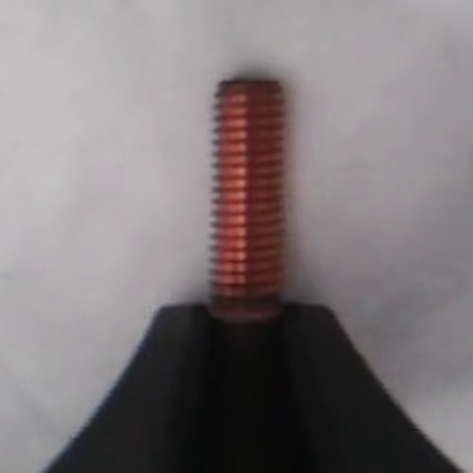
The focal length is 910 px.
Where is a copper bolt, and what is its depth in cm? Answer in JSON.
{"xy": [248, 193], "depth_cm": 11.1}
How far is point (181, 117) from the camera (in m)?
0.119
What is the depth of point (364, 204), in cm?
11.8
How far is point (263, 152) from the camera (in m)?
0.112
